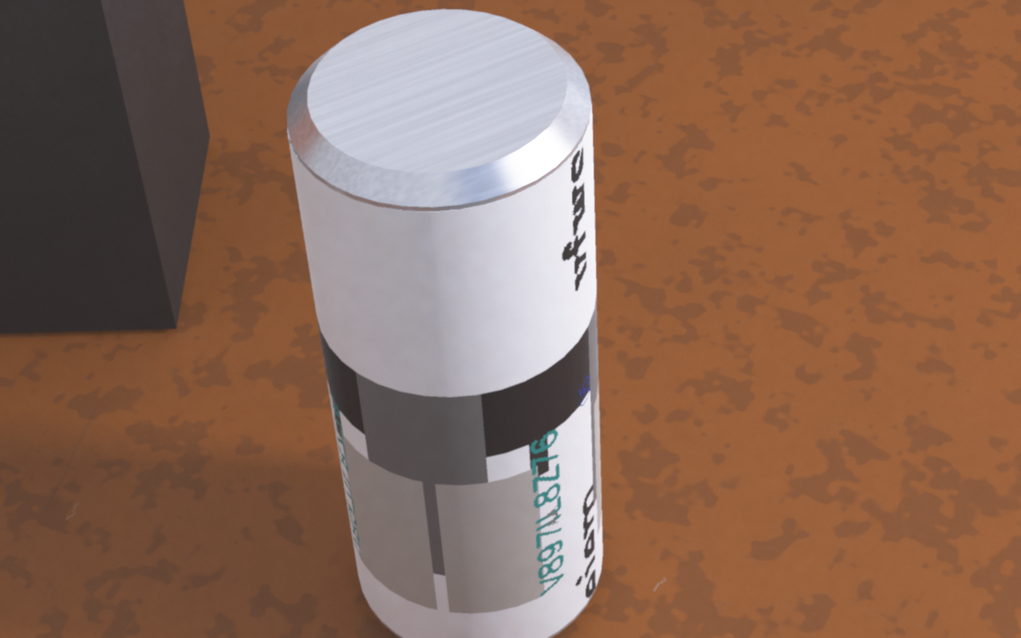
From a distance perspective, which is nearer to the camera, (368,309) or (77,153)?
(368,309)

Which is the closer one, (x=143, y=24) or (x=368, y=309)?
(x=368, y=309)

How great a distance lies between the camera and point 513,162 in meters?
0.340

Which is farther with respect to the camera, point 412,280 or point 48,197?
point 48,197

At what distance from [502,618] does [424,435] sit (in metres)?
0.057

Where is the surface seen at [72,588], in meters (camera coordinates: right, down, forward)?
(-0.096, 0.059, 0.449)

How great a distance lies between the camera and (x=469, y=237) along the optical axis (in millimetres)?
343

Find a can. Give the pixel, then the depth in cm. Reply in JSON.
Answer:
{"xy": [458, 317], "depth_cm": 35.5}

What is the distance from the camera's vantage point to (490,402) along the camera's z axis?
1.220 feet

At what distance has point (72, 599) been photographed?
0.447m

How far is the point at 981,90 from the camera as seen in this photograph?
556 millimetres

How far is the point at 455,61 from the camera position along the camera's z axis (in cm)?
35.8

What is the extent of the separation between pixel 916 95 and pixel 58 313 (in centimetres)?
23.5

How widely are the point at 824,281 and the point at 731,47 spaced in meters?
0.097

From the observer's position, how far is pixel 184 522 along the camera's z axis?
18.15 inches

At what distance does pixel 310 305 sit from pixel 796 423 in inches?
4.89

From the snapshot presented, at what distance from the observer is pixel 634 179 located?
537 millimetres

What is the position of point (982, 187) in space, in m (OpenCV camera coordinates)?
(0.122, -0.034, 0.528)
